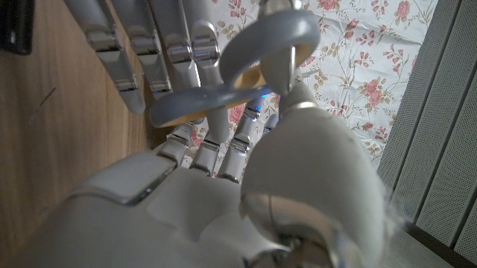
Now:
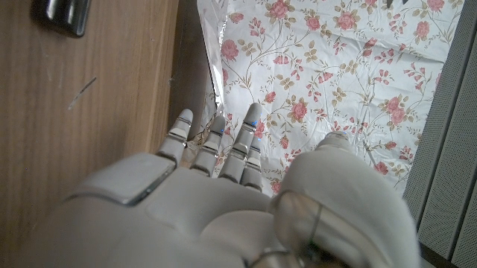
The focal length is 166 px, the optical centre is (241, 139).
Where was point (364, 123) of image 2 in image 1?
[344, 106]
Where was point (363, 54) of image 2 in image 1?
[345, 36]
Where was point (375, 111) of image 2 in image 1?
[354, 94]
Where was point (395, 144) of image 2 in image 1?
[371, 125]
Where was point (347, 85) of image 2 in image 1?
[329, 69]
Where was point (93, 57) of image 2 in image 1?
[49, 67]
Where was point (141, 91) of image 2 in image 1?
[111, 92]
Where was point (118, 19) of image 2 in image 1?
[72, 22]
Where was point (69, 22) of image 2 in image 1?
[12, 42]
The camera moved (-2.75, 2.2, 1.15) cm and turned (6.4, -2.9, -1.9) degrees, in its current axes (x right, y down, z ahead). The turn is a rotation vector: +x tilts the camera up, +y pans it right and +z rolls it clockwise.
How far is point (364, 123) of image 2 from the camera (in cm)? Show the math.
Same point in image 1: (344, 106)
Lens distortion: small
Without the rotation = (344, 106) rotated by (-6.4, 2.9, 1.9) degrees = (355, 128)
Shift in x = 355 − 364 = -9 px, too small to triangulate
Depth ≈ 64.0 cm
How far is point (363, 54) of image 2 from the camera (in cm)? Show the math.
Same point in image 1: (345, 36)
Lens distortion: small, but non-square pixels can throw off triangulation
Depth ≈ 61.2 cm
